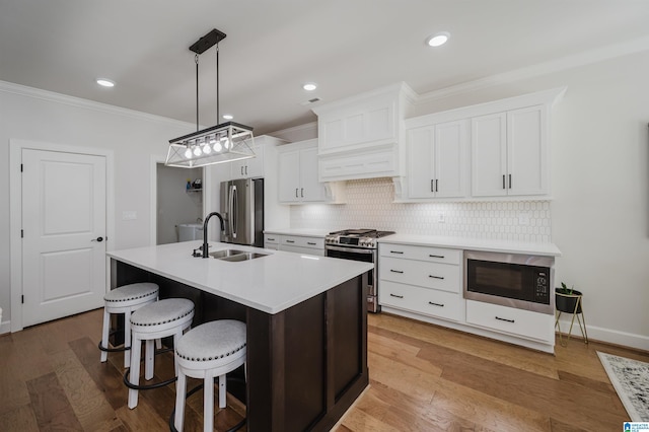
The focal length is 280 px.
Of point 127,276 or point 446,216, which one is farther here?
point 446,216

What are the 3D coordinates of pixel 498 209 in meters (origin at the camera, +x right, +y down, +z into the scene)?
(1.92, -0.07, 3.13)

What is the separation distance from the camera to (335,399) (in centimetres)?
178

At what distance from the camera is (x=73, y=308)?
3578 mm

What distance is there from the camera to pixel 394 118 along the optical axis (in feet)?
10.7

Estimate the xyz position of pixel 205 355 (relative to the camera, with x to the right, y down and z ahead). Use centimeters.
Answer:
(-60, 70, 143)

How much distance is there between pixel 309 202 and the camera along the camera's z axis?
4.32m

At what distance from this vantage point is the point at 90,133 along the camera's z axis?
371cm

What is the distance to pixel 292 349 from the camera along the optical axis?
1450mm

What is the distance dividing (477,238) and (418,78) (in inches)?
75.4

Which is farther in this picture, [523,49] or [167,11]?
[523,49]

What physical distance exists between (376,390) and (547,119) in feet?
9.14

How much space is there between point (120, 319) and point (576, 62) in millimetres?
4999

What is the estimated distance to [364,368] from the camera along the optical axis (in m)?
2.08

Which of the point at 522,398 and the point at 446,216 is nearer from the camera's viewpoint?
the point at 522,398

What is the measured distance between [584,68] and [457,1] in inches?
69.2

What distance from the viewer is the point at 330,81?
3143mm

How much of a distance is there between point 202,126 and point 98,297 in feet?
9.51

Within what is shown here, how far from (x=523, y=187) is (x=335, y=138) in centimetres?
219

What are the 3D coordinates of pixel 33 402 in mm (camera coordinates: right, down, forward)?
(-2016, 1291, 1966)

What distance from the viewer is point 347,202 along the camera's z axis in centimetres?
431

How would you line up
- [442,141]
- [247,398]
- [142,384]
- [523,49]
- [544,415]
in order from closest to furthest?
[247,398] → [544,415] → [142,384] → [523,49] → [442,141]

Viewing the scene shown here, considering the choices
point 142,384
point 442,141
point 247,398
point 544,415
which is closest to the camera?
point 247,398
